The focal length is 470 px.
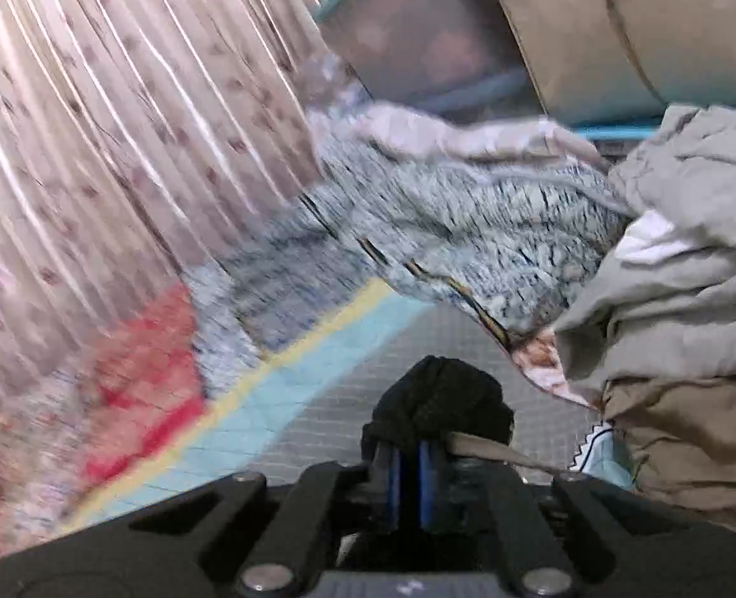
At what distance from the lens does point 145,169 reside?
0.949 m

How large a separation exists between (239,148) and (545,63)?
2.490 ft

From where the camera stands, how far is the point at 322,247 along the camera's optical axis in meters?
0.803

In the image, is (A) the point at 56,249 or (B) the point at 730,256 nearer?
(B) the point at 730,256

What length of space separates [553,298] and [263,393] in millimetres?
320

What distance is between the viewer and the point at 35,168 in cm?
83.0

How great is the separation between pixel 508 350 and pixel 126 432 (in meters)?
0.530

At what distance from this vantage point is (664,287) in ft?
0.796

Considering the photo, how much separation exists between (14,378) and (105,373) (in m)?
0.377

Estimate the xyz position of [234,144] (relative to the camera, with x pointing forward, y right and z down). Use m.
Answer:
(1.022, -0.308, -0.353)

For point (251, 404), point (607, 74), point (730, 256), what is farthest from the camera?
point (251, 404)

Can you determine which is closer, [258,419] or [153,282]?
[258,419]

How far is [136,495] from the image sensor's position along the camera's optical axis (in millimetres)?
461

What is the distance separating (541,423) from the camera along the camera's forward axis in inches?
15.09

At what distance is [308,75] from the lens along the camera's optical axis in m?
1.012

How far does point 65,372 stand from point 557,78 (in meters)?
0.927

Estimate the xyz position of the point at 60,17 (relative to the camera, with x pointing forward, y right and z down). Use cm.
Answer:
(75.0, -69.1, -63.0)

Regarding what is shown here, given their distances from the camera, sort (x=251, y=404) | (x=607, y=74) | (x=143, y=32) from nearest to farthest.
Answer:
1. (x=607, y=74)
2. (x=251, y=404)
3. (x=143, y=32)

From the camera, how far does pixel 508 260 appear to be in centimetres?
49.3

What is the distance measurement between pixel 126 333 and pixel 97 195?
325mm

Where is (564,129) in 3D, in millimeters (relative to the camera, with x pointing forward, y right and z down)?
(462, 207, -187)

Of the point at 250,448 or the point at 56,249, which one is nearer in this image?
the point at 250,448

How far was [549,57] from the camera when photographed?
440 millimetres
